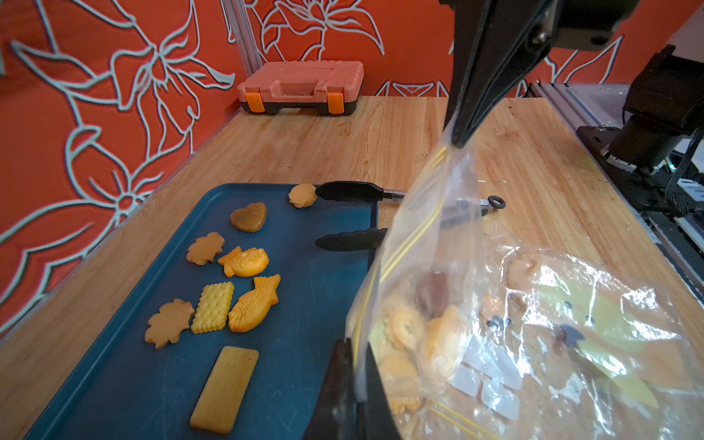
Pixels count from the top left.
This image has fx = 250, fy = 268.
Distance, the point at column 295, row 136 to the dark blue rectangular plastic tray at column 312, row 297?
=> 348 millimetres
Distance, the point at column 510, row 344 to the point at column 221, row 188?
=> 425 millimetres
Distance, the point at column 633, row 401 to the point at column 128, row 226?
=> 593 millimetres
